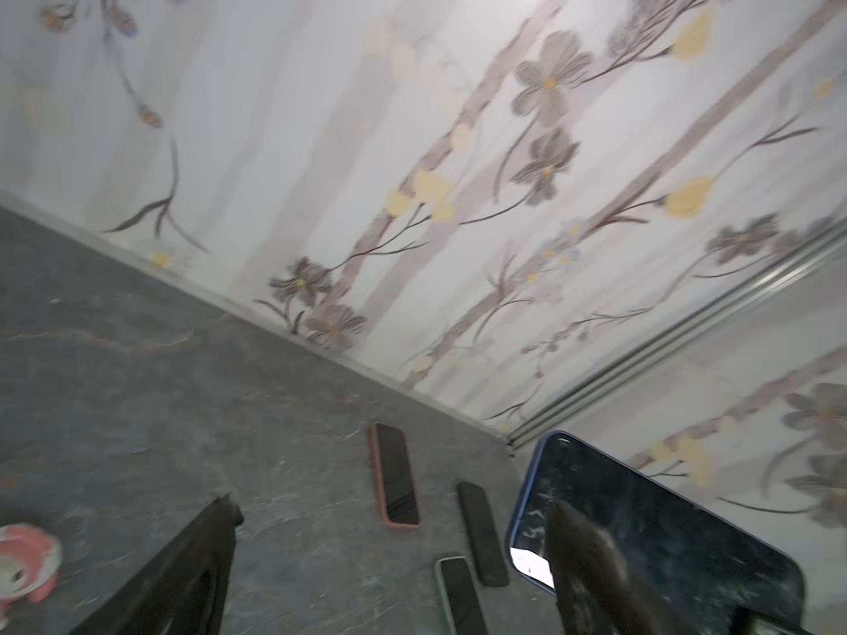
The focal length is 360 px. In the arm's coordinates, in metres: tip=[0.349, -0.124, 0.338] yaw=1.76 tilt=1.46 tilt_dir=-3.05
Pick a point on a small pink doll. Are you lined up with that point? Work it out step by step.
Small pink doll: pixel (7, 565)
Where the gripper would land if lowered straight down: below the image
Error right in the image ~ -0.080 m
Error up in the image ~ 0.058 m
Image right, in the arm's axes = (cos(yaw), sin(yaw)) = (cos(1.76), sin(1.76)) = (-0.188, 0.982)
Image up, in the arm's axes = (-sin(yaw), cos(yaw)) = (-0.982, -0.188)
Move = error right * image right + error up * image up = -0.080 * (-0.188, 0.982) + 0.058 * (-0.982, -0.188) = (-0.042, -0.089) m
Goal = tip + move = (0.349, -0.124) + (-0.042, -0.089) = (0.307, -0.213) m
Length of the move = sqrt((-0.042)**2 + (-0.089)**2) = 0.098 m
Lined up (within 0.02 m)? 0.098 >= 0.02, so no
